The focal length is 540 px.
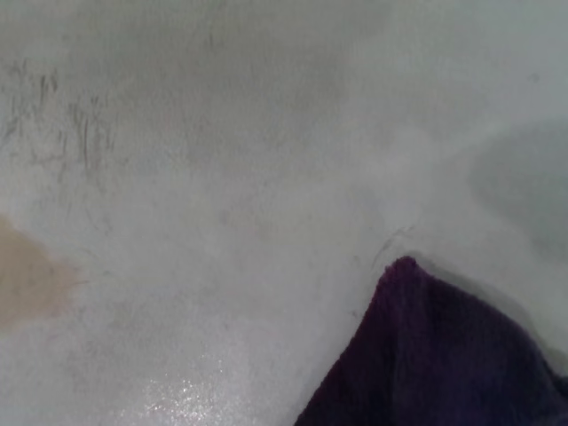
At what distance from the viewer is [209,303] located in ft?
0.643

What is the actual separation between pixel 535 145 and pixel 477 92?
1.12 inches

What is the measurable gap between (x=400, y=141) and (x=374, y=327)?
0.069 meters

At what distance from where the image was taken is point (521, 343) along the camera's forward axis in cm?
18.3

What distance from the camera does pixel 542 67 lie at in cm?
20.1

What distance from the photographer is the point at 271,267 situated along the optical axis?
0.196 m

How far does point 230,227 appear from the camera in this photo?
200 mm

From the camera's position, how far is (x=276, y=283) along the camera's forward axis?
7.69 inches

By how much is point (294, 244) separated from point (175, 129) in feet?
0.213

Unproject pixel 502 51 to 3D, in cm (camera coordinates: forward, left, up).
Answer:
(20.3, -8.0, 6.1)

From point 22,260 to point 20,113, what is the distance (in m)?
0.059

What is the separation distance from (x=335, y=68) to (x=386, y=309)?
0.093m

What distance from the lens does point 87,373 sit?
195mm

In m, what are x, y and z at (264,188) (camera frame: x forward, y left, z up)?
(0.202, 0.010, 0.010)

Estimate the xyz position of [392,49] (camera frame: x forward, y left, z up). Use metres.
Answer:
(0.207, -0.039, 0.063)

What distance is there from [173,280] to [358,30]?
11.9 cm

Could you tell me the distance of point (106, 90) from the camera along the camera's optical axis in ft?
0.701

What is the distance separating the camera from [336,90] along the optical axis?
0.206 metres
